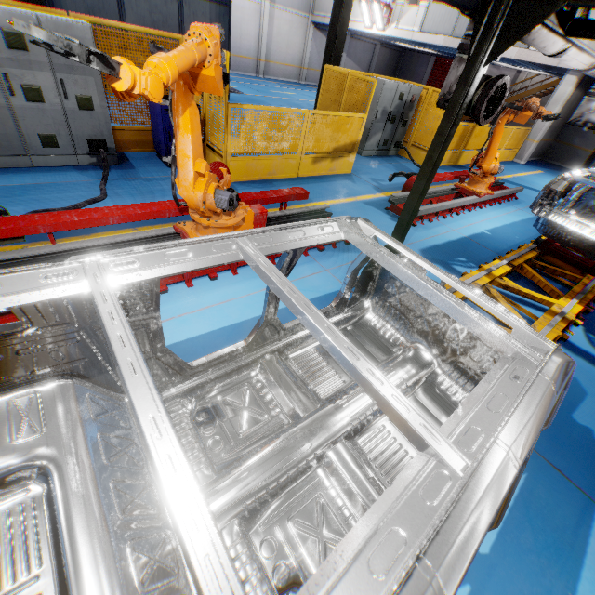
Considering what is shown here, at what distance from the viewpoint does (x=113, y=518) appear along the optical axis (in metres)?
1.26

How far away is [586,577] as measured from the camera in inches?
88.0

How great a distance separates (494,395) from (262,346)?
1930 mm

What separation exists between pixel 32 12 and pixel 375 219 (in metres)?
6.65

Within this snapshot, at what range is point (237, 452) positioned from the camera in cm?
214

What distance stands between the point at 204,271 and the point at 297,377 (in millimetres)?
2099

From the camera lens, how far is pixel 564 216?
5516mm

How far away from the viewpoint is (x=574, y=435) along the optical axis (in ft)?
10.4

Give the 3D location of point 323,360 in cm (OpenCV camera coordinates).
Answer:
(25, 61, 291)

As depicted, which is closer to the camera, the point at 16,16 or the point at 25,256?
the point at 25,256

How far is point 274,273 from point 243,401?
1534 millimetres

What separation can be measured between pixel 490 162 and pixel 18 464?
947 cm

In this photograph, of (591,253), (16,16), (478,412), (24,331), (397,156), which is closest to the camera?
(478,412)

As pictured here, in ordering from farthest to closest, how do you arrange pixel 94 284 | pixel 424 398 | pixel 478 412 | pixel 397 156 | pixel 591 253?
pixel 397 156
pixel 591 253
pixel 424 398
pixel 94 284
pixel 478 412

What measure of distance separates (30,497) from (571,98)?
22.3 meters

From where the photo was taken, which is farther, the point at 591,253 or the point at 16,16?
the point at 591,253

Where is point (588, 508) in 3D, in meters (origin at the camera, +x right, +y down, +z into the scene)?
(2.57, 1.86, 2.63)

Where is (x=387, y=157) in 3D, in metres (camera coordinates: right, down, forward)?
(3.30, -5.14, 10.93)

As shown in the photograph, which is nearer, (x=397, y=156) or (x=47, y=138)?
(x=47, y=138)

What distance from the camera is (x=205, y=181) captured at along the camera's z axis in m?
3.20

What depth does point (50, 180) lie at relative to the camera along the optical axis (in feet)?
17.1

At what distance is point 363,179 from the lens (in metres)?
8.46

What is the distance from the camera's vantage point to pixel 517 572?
2184 mm
